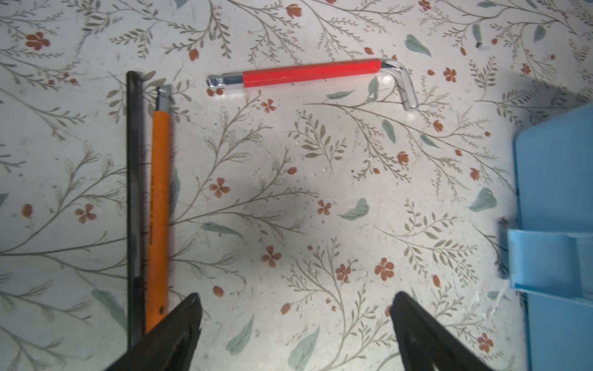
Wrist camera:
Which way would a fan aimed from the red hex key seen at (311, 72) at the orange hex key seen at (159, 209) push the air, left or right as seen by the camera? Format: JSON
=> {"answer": "left"}
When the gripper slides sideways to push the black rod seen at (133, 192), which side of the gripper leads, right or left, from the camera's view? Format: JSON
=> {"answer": "left"}
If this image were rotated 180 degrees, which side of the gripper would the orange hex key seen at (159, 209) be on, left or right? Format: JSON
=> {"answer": "right"}
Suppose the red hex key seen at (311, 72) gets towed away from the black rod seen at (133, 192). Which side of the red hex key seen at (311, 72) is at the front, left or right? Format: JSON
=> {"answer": "right"}
